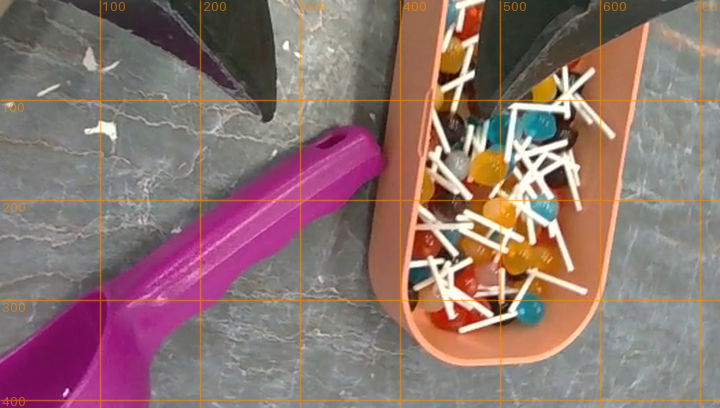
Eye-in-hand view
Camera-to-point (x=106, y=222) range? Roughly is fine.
22cm
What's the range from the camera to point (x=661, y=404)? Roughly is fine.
36cm
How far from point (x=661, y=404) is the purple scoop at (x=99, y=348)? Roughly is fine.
32cm
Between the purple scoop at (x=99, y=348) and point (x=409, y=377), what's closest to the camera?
the purple scoop at (x=99, y=348)
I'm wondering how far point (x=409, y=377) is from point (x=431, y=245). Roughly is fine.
7cm
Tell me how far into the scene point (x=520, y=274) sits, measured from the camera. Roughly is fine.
28cm
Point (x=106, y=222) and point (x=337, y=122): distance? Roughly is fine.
10cm
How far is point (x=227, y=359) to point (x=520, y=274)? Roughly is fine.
14cm
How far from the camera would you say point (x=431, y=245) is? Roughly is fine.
25cm
